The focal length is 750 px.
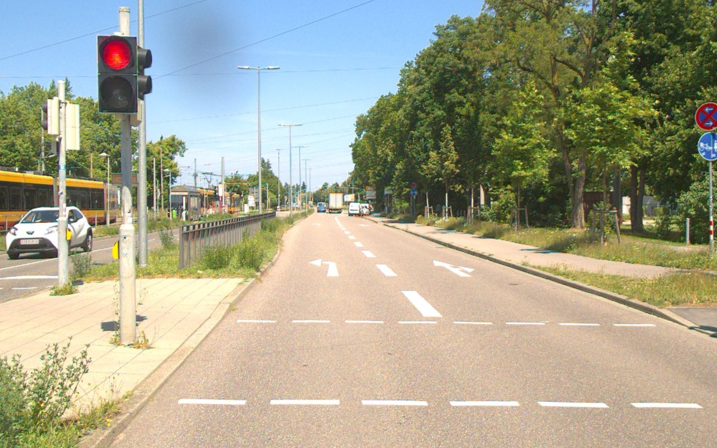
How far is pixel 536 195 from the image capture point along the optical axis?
43.7 metres

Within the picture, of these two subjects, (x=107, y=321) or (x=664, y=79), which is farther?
(x=664, y=79)

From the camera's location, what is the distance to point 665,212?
31743mm

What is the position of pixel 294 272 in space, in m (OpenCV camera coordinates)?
(-1.45, 1.04, 16.90)

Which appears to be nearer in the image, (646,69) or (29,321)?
(29,321)

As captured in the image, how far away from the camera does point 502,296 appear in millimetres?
12633

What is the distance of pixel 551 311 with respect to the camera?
36.0ft

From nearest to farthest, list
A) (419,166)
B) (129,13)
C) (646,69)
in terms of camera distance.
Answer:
(129,13) → (646,69) → (419,166)

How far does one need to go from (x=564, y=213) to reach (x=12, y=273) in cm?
3248

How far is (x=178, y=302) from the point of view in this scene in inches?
426

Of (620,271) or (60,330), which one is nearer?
(60,330)

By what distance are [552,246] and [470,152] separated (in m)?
17.6

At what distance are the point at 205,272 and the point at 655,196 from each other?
2306 centimetres

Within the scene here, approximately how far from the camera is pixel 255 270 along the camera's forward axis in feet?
51.4

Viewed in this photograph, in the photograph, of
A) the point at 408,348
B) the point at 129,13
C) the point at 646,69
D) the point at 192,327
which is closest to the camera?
the point at 129,13

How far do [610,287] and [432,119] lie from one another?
157 feet

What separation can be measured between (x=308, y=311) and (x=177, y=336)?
2.57 metres

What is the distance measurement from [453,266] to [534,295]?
6008 millimetres

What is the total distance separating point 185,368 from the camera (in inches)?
275

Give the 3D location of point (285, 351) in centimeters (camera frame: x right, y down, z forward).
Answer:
(-76, 125, 781)

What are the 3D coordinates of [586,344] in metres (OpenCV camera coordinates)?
(2.53, 1.27, 8.46)

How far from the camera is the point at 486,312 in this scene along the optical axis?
1082cm

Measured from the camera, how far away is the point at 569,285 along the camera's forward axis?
47.9 feet
